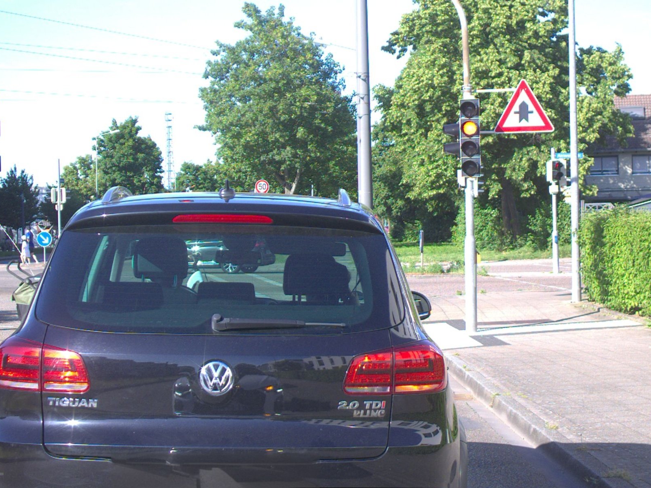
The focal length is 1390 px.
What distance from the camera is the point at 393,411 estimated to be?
15.8ft

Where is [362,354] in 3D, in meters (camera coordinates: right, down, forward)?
(0.13, 0.38, 4.82)

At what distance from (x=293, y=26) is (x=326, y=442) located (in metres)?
63.6

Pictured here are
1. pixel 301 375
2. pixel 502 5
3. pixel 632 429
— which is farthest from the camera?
pixel 502 5

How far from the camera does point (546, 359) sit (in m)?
15.1

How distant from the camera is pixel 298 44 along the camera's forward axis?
6753 cm

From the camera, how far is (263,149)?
68.3 meters

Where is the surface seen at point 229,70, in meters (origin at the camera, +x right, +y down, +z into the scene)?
(-4.73, -8.47, 68.51)

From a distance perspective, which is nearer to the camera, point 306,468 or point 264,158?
point 306,468

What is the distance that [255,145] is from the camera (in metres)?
70.8

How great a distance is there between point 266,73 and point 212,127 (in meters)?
4.65

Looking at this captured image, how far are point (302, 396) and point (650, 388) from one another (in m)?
8.21

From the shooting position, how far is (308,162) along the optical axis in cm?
6761

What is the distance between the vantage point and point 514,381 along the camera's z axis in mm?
13196

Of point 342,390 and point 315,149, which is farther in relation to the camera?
point 315,149

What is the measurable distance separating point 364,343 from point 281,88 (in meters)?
61.5

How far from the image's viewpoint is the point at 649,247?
19.4m

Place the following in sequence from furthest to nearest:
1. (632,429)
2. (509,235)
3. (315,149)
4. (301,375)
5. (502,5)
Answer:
(315,149), (509,235), (502,5), (632,429), (301,375)

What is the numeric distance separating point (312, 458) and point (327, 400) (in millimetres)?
200

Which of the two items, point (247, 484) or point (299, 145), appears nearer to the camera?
point (247, 484)

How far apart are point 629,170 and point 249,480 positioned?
225 ft

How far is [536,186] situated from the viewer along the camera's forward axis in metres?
48.9

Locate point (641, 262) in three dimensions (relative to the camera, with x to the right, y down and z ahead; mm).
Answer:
(4550, 258, 20119)
